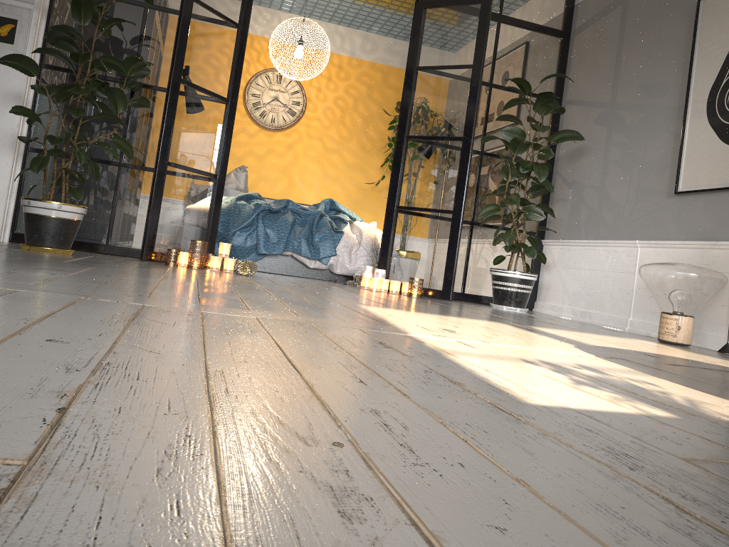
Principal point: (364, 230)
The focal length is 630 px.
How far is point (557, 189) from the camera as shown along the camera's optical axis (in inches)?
205

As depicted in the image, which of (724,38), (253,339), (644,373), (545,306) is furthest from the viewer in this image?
(545,306)

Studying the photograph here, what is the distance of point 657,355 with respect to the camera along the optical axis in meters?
2.51

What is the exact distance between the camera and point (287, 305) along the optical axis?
2362 mm

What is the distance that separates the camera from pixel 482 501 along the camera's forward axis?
1.93 ft

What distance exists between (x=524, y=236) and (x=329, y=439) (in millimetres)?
4280

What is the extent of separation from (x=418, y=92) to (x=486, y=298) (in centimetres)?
174

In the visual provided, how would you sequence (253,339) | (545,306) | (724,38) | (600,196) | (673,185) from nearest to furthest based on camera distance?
(253,339) → (724,38) → (673,185) → (600,196) → (545,306)

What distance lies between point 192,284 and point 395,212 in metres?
2.38

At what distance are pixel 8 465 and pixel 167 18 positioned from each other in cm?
448

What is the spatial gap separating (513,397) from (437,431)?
370 millimetres

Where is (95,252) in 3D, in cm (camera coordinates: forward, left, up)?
(436, 186, -15)

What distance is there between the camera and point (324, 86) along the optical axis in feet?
24.7

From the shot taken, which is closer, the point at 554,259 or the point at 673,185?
the point at 673,185

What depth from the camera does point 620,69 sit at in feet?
15.2

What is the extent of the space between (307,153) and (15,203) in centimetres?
372

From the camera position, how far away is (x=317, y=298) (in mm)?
3040

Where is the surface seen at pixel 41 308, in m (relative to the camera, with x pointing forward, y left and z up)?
(1.39, 0.71, -0.17)

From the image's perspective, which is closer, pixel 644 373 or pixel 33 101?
pixel 644 373

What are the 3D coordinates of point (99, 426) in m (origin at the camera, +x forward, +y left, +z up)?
(0.64, 0.27, -0.20)

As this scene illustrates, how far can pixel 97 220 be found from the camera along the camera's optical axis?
437 centimetres

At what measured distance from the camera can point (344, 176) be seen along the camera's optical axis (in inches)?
298

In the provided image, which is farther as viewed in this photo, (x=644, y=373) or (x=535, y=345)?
(x=535, y=345)
